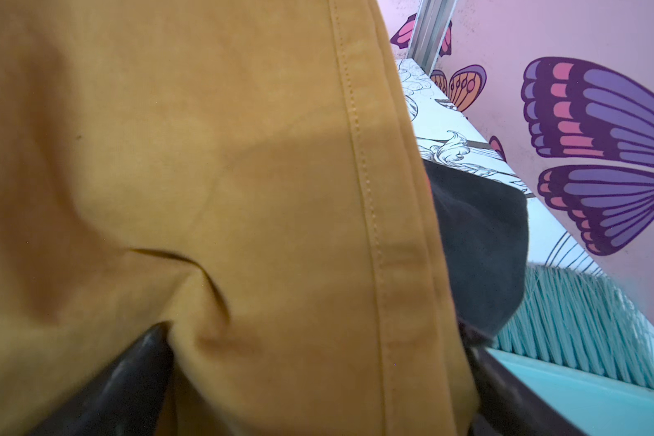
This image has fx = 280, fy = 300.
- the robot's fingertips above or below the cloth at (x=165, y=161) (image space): Below.
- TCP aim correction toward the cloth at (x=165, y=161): Left 0.043 m, up 0.055 m.
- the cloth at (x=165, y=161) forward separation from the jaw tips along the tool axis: 0.018 m.
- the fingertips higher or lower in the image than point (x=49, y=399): Higher.
